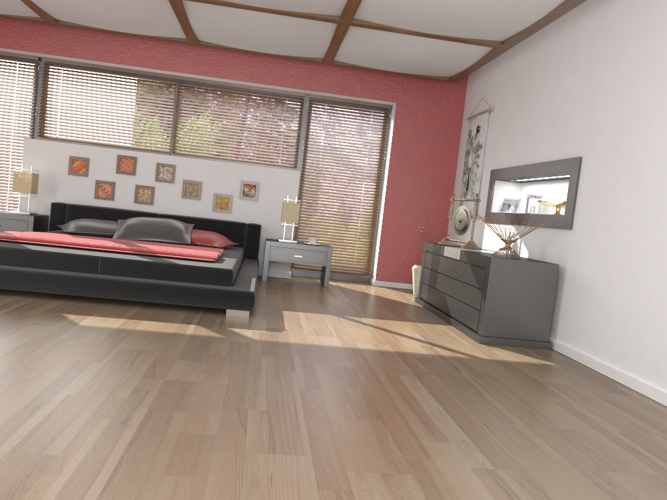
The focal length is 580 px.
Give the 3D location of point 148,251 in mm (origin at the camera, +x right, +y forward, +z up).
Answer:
(-1400, 4363, -12)

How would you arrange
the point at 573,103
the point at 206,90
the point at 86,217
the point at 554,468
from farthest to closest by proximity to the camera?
1. the point at 206,90
2. the point at 86,217
3. the point at 573,103
4. the point at 554,468

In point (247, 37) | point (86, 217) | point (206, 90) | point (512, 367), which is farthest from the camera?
point (206, 90)

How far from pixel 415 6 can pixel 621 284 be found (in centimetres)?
237

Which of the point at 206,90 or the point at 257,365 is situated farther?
the point at 206,90

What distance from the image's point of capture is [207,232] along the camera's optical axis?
573 cm

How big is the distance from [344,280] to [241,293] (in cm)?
298

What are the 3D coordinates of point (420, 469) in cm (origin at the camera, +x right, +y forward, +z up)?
(28, 187, -71)

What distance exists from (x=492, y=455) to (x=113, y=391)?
57.3 inches

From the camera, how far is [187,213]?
6.28 metres

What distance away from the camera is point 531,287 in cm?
405

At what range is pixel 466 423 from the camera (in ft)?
7.74

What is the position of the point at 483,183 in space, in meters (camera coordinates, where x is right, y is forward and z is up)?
(1.51, 5.81, 0.66)

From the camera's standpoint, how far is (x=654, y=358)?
3.10 m

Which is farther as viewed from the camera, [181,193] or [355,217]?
[355,217]

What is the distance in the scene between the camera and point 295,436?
2028mm

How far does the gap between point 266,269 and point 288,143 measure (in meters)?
1.57

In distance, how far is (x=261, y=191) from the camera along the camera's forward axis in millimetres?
6353

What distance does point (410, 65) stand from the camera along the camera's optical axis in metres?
5.73

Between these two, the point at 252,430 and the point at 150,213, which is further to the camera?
the point at 150,213

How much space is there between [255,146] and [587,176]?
379 cm

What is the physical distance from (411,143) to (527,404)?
435cm

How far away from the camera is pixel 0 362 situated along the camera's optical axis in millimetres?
2459
